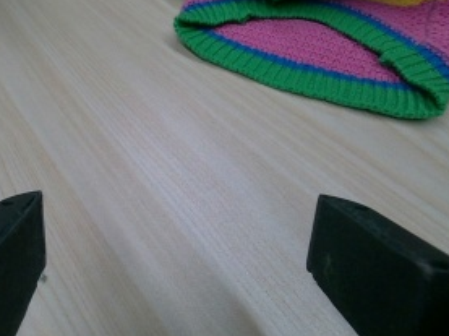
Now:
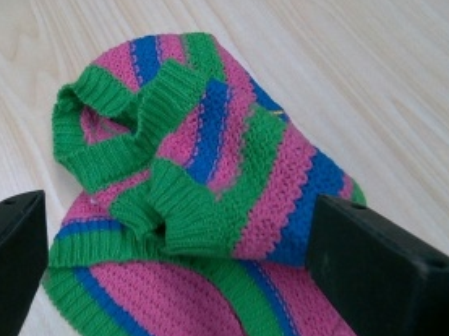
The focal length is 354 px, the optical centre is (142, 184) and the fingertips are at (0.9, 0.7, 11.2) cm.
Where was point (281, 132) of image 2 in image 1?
out of view
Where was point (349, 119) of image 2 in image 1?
out of view
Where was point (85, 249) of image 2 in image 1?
[209, 12]
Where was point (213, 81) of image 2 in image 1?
out of view
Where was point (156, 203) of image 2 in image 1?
out of view
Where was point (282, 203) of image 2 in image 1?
out of view
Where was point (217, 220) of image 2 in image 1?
out of view
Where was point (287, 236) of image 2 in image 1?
out of view
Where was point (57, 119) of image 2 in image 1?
out of view
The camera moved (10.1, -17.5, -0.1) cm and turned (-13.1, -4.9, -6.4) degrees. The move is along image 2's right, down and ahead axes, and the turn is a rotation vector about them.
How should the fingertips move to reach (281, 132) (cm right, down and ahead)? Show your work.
Match in image 1: out of view, so can't triangulate
Depth by eye ≈ 14.8 cm
Right of the camera = (x - centre x) · depth / focal length = (281 - 142) · 14.8 / 354 = 5.8 cm
Down from the camera = (y - centre y) · depth / focal length = (132 - 184) · 14.8 / 354 = -2.2 cm
Offset = (right, down, depth) - fingertips = (5.8, -2.2, 14.8) - (0.9, 0.7, 11.2) = (4.9, -2.9, 3.6) cm
Between the fingers? no
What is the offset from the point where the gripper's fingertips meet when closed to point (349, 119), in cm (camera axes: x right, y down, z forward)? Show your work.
Match in image 1: out of view, so can't triangulate
Depth by eye ≈ 19.7 cm
Right of the camera ≈ 11.7 cm
Down from the camera ≈ -3.7 cm
Offset = (right, down, depth) - fingertips = (11.7, -3.7, 19.7) - (0.9, 0.7, 11.2) = (10.8, -4.4, 8.5) cm
Between the fingers? no
